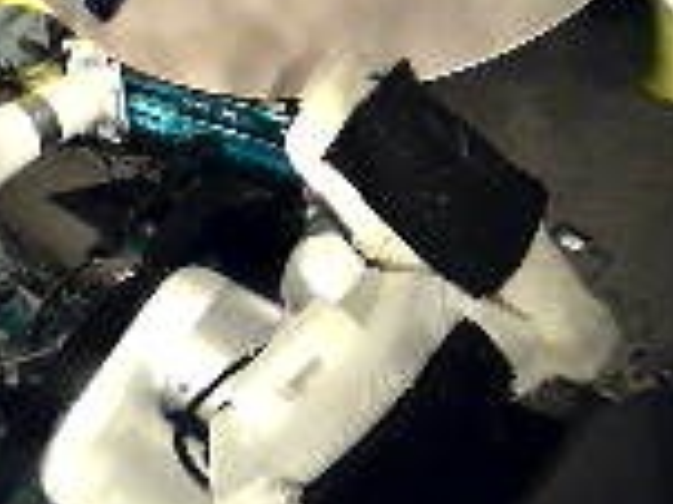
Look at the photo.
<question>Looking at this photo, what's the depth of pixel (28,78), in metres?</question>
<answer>0.981</answer>
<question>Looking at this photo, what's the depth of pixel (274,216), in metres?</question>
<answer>0.509</answer>
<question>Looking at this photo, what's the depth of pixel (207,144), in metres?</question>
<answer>0.461</answer>
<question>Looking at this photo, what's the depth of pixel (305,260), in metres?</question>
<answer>0.290</answer>
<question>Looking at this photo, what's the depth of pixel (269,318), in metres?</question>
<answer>0.228</answer>
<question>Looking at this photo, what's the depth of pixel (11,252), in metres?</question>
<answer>3.426</answer>
